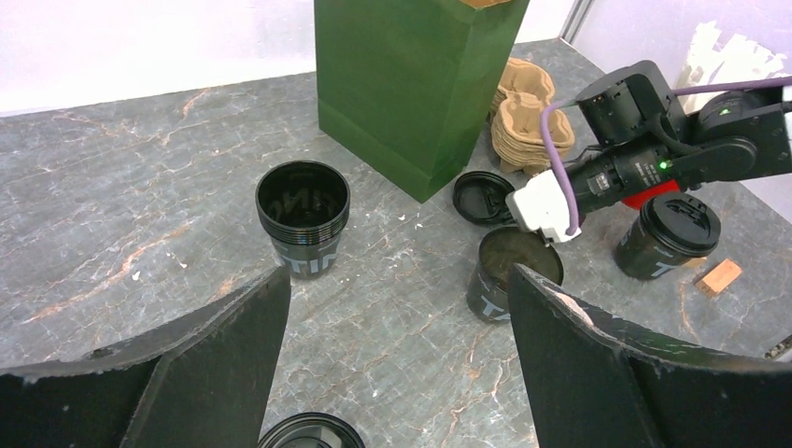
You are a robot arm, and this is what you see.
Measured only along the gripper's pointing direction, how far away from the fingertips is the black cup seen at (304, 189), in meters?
Around 0.226 meters.
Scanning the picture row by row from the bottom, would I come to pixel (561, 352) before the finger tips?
Yes.
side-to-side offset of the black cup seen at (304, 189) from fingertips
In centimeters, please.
10.2 centimeters left.
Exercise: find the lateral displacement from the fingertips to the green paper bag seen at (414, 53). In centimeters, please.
1.6 centimeters right.
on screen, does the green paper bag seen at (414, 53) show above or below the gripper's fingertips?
Above.
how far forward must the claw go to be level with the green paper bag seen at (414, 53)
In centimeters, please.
Around 31.9 centimeters.
